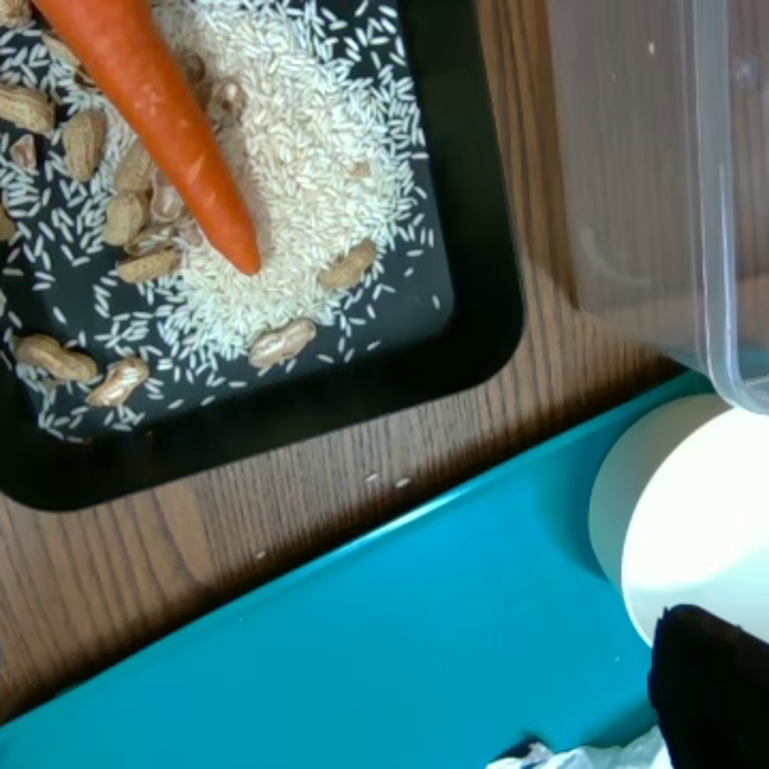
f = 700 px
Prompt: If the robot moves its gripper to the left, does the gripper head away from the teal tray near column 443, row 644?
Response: Yes

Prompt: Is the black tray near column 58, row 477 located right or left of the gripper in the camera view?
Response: left

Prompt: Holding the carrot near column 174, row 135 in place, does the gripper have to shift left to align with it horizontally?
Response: Yes

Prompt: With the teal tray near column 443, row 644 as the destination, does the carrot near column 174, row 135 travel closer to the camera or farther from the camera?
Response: farther

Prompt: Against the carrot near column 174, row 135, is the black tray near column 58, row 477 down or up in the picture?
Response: down

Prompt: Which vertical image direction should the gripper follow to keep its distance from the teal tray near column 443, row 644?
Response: up

